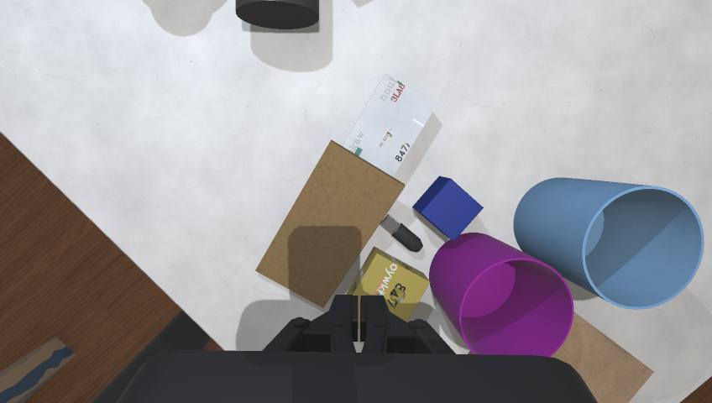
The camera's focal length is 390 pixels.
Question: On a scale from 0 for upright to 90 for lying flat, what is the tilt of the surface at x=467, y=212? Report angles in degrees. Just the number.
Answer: 90

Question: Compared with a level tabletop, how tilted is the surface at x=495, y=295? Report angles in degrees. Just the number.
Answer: 0

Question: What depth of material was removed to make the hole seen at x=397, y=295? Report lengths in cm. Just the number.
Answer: 0.7

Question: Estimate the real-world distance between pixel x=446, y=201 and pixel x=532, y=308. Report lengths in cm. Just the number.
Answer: 12.0

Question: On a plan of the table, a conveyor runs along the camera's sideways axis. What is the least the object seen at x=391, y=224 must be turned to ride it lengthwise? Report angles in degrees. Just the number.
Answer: 40

